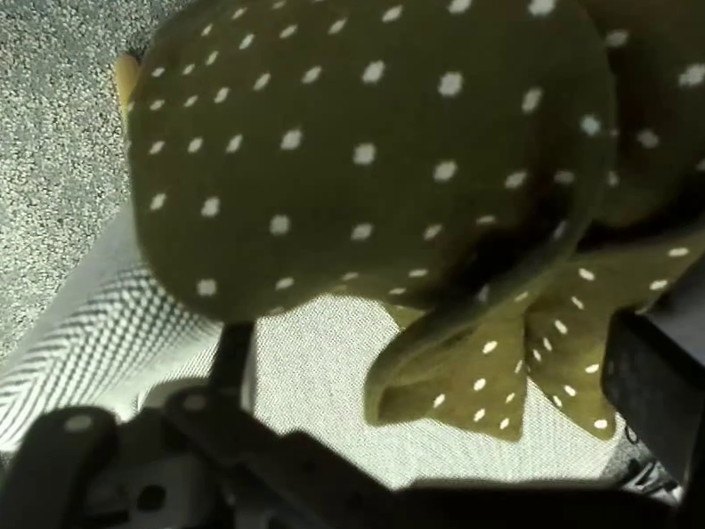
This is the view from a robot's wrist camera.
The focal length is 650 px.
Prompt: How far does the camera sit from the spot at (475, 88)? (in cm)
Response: 11.8 cm.

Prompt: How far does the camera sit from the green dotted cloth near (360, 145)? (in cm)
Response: 12.3 cm.

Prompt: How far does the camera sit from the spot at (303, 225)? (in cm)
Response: 12.8 cm.

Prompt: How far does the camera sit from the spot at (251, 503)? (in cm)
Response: 9.2 cm.

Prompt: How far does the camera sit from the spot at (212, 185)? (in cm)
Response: 13.2 cm.

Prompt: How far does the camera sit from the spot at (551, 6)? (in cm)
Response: 11.5 cm.

